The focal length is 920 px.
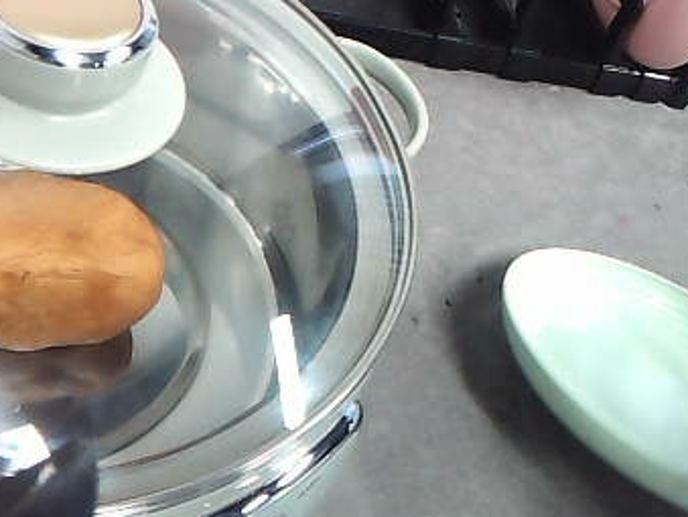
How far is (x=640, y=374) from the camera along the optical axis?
0.475m

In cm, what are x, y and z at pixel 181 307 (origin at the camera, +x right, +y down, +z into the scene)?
(-6.8, 2.0, 39.9)

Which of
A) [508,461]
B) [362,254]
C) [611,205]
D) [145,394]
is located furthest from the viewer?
[611,205]

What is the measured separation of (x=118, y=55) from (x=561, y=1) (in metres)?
0.507

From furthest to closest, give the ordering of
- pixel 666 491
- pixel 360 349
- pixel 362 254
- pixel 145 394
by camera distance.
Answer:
pixel 666 491 > pixel 145 394 > pixel 362 254 > pixel 360 349

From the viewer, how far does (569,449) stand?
0.457 metres

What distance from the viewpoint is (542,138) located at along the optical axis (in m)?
0.601

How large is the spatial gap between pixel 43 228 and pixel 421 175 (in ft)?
0.882

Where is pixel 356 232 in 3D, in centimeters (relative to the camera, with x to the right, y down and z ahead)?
(0.4, -1.0, 33.3)

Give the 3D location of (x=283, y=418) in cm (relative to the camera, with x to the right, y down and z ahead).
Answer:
(-1.7, 4.6, 27.2)

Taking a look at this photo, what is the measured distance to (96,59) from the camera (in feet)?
0.802

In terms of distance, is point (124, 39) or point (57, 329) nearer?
point (124, 39)

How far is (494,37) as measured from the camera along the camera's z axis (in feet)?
2.024

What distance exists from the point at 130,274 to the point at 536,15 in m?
0.429

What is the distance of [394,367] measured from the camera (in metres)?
0.454

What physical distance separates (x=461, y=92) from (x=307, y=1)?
0.375ft

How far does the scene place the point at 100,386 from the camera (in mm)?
368

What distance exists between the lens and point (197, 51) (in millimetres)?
375

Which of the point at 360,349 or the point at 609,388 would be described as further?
the point at 609,388

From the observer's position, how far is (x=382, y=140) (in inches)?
13.86

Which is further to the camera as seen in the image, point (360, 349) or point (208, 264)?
point (208, 264)

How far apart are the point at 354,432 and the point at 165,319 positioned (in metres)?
0.128

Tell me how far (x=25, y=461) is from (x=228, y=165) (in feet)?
0.470
